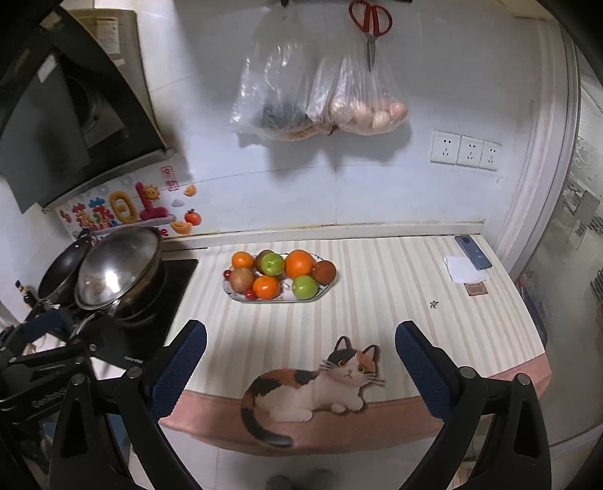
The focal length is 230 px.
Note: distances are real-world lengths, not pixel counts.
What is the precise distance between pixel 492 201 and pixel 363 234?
1.620 ft

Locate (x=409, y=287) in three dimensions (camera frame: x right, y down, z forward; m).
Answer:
(0.278, 0.080, 0.542)

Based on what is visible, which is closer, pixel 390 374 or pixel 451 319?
pixel 390 374

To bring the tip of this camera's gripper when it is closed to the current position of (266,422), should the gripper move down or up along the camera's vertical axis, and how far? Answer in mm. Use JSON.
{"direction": "down", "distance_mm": 269}

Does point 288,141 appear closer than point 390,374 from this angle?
No

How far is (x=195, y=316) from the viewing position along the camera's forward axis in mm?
539

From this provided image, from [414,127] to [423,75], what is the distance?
0.479 feet

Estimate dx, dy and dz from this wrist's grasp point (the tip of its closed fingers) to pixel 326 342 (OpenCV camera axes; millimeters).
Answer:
(55, 145, 336)

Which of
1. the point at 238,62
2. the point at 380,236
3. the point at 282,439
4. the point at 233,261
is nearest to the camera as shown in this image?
the point at 282,439

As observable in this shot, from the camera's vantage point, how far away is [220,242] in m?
0.729

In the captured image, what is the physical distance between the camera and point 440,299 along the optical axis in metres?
0.501

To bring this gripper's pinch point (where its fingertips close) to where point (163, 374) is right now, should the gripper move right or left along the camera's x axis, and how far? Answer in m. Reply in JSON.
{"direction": "left", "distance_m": 0.054}

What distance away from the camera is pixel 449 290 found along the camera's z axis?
0.515 metres

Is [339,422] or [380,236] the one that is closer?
[339,422]

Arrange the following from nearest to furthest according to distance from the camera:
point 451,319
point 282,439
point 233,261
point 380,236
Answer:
point 282,439 → point 451,319 → point 233,261 → point 380,236

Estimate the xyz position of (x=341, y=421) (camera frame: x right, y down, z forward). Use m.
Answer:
(0.075, 0.298, 0.337)

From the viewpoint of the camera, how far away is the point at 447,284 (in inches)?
20.92

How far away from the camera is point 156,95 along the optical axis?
1.307 feet

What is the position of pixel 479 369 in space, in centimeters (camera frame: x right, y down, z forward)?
(39.1, 24.5, 34.8)

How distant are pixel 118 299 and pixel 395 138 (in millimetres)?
753

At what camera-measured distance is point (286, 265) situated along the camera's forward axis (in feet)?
1.815

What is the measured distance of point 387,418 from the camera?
1.070 feet

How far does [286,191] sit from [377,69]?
39.4 centimetres

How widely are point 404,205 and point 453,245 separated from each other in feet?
0.712

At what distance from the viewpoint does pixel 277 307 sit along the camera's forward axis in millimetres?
544

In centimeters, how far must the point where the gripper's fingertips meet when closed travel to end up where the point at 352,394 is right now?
34.6

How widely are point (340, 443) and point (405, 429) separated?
12.0 centimetres
